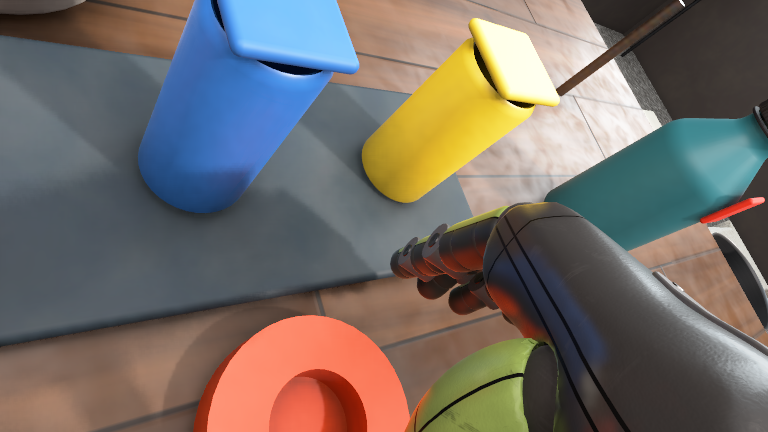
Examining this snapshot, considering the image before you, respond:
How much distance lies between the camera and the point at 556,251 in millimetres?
110

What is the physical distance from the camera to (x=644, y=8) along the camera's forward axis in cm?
331.3

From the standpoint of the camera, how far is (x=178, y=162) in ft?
0.60

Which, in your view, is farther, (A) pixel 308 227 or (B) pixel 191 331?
(A) pixel 308 227

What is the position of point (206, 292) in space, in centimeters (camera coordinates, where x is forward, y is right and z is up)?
(20.2, -7.4, -3.2)

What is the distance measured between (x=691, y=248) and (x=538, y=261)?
0.52 metres

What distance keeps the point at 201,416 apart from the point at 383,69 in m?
0.26

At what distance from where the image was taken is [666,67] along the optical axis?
10.952ft

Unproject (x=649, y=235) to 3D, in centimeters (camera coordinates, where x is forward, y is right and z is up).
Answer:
(34.2, 18.7, -1.4)

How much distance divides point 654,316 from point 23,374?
0.621 feet

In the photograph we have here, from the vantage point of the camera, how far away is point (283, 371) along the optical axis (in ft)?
0.64

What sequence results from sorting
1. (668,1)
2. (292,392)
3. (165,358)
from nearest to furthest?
(165,358), (292,392), (668,1)

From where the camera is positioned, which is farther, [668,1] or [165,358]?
[668,1]

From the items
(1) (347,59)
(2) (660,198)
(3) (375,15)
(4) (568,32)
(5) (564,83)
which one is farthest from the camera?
(4) (568,32)

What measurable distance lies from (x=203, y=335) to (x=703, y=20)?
12.750ft

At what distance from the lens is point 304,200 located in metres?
0.25

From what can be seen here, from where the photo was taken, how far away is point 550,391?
0.09 meters

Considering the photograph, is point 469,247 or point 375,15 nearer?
point 469,247

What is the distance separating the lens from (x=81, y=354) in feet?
0.57

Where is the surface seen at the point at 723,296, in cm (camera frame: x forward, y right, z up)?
(52.6, 36.8, -8.7)

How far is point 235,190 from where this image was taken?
0.670 feet

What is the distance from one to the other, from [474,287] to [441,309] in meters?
0.07

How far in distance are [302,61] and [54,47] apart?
0.14m
